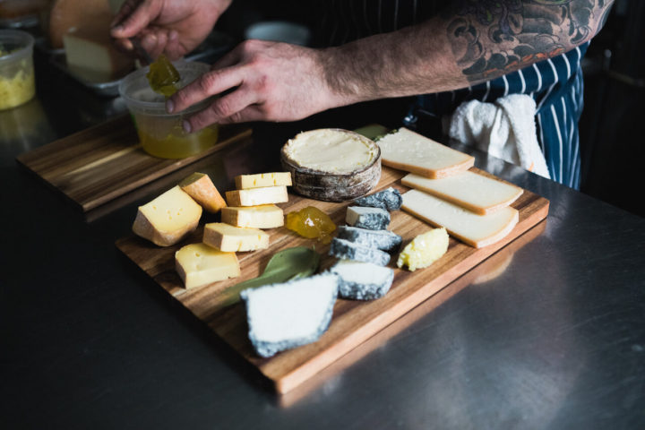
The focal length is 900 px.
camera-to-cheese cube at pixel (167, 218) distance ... 899 millimetres
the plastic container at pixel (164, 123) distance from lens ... 1020 millimetres
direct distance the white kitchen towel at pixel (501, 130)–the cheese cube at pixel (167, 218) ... 399 millimetres
